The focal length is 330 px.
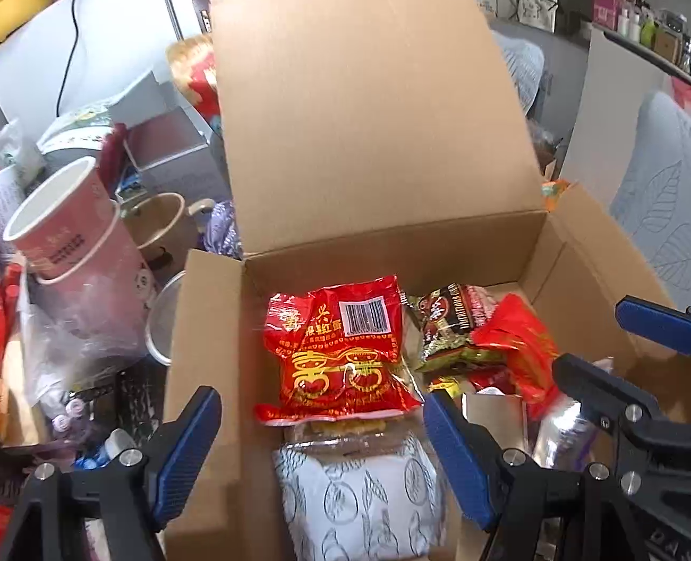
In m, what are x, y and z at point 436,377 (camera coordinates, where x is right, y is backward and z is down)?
(0.066, -0.222, 0.069)

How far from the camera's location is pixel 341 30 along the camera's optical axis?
0.627 feet

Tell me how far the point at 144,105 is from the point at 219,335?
0.261 m

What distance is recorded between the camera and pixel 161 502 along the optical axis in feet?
0.183

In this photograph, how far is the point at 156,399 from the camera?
23.4cm

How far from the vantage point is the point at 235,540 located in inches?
3.80

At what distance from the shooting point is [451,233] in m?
0.221

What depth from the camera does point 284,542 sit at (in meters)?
0.137

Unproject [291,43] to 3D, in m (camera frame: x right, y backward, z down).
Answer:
(-0.035, -0.190, -0.175)

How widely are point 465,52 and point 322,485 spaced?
314 mm

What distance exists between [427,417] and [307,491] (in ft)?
0.296

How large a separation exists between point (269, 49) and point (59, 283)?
0.219m

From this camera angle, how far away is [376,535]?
130 millimetres

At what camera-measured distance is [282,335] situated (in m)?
0.196

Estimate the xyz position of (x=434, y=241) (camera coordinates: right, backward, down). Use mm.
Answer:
(64, -225, -28)

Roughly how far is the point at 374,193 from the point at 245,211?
0.276 feet

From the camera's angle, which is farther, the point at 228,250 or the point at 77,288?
the point at 228,250

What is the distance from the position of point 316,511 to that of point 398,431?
6.9 cm

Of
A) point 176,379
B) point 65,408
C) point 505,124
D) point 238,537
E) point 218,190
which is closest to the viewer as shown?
point 238,537

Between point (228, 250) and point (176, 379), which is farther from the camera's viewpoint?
point (228, 250)

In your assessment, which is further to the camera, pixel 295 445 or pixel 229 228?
pixel 229 228

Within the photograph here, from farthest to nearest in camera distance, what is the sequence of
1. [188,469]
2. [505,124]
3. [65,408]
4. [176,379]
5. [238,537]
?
[505,124], [65,408], [176,379], [238,537], [188,469]

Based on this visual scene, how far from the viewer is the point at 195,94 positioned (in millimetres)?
198
